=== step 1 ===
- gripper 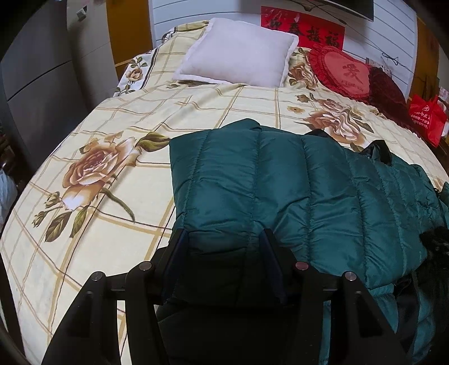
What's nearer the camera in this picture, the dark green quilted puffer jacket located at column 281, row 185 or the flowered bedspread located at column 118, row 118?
Comparing the dark green quilted puffer jacket located at column 281, row 185 with the flowered bedspread located at column 118, row 118, the nearer to the camera is the dark green quilted puffer jacket.
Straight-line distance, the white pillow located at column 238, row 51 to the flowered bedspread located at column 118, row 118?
Going straight from the white pillow located at column 238, row 51 to the flowered bedspread located at column 118, row 118 covers 46.0 cm.
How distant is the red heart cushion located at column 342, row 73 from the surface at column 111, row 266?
The distance separating the surface at column 111, row 266 and the red heart cushion located at column 342, row 73 is roughly 109.5 cm.
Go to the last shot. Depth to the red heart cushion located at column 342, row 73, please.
The camera's distance to the red heart cushion located at column 342, row 73 comes out to 58.8 cm.
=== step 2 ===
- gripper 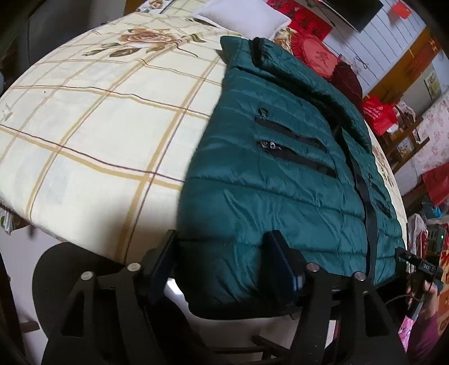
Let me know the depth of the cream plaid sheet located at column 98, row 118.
In camera coordinates, the cream plaid sheet located at column 98, row 118 has a depth of 14.0 cm.
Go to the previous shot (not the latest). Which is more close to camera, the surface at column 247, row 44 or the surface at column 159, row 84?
Out of the surface at column 247, row 44 and the surface at column 159, row 84, closest to the camera is the surface at column 247, row 44.
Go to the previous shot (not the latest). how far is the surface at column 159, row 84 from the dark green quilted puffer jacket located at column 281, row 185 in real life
Measured point to point, the dark green quilted puffer jacket located at column 281, row 185 and the surface at column 159, row 84 are 68.4 cm apart.
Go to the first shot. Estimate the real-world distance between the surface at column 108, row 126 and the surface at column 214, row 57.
The surface at column 214, row 57 lies at a distance from the surface at column 108, row 126 of about 42.2 cm.
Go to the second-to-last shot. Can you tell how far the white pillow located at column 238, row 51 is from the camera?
Looking through the camera, the white pillow located at column 238, row 51 is about 46.7 cm away.
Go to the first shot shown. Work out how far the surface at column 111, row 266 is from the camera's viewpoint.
Measured from the camera, the surface at column 111, row 266 is 13.6 cm away.
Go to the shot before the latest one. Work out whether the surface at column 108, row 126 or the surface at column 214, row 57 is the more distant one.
Comparing the surface at column 214, row 57 and the surface at column 108, row 126, the more distant object is the surface at column 214, row 57.
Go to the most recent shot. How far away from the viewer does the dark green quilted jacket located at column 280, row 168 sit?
The depth of the dark green quilted jacket located at column 280, row 168 is 15.1 cm.
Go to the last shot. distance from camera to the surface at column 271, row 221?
The surface at column 271, row 221 sits 12.1 cm from the camera.
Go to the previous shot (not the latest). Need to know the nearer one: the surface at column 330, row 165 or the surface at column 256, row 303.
From the camera's viewpoint, the closer of the surface at column 330, row 165 and the surface at column 256, row 303 is the surface at column 256, row 303.
